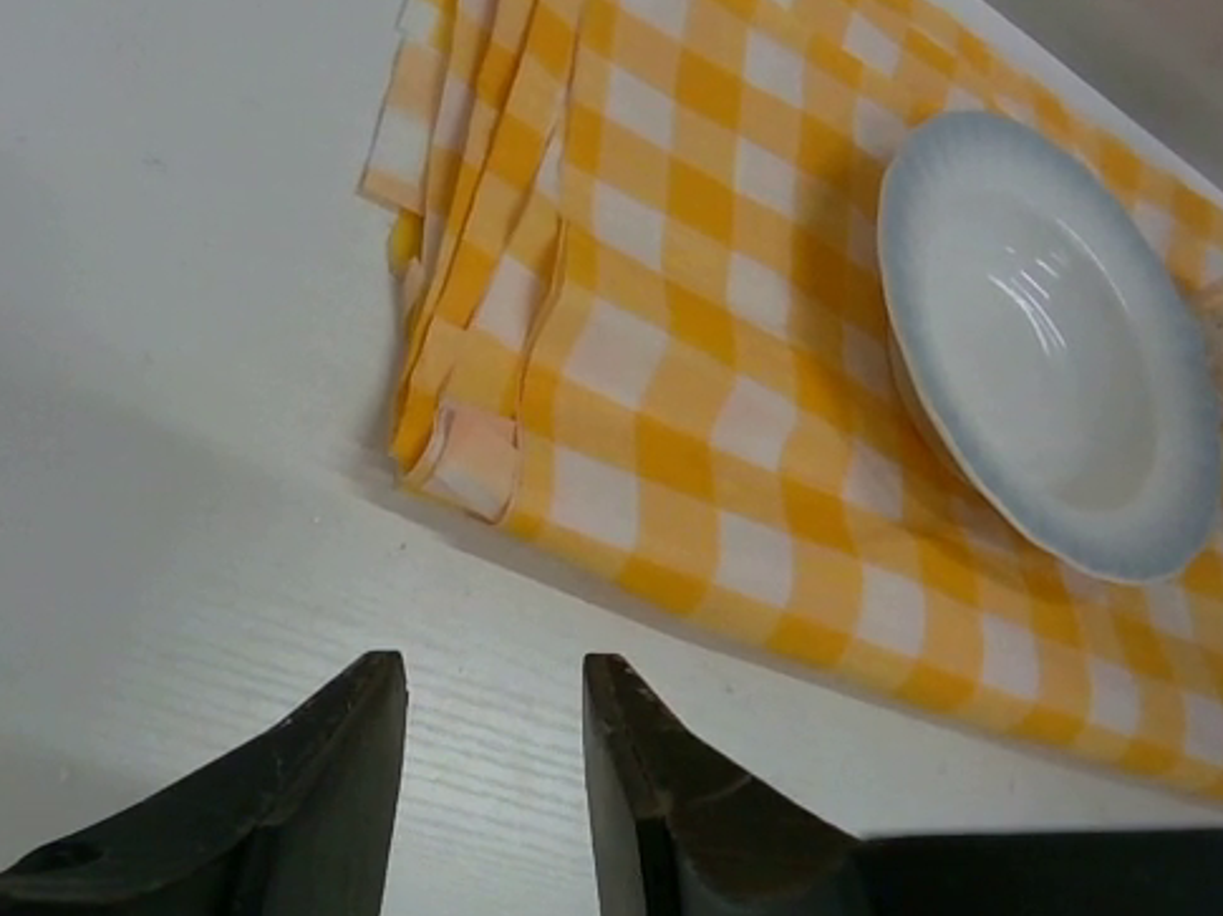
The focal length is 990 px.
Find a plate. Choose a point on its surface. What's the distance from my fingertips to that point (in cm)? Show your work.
Where the fingertips would meet: at (507, 674), depth ≈ 14.9 cm
Plate: at (1045, 339), depth ≈ 38.3 cm
Ahead = object depth - fingertip depth = 38.3 - 14.9 = 23.4 cm
Right of the fingertips ≈ 20.1 cm
Down from the fingertips ≈ -10.5 cm
Distance = sqrt(ahead^2 + right^2 + down^2) = sqrt(23.4^2 + 20.1^2 + (-10.5)^2) = 32.6 cm
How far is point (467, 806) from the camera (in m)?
0.24
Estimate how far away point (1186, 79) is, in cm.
50.4
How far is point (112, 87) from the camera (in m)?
0.25
